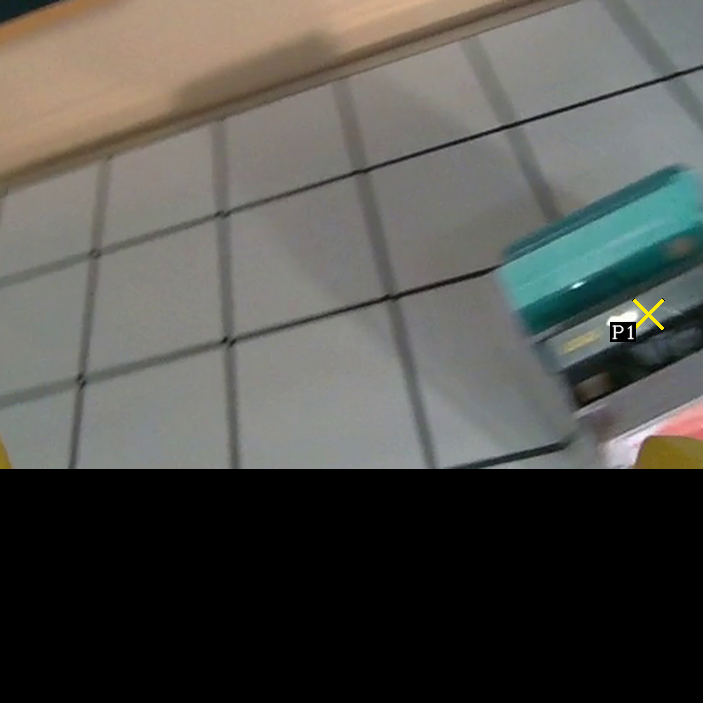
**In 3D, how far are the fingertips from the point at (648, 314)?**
8.1 inches

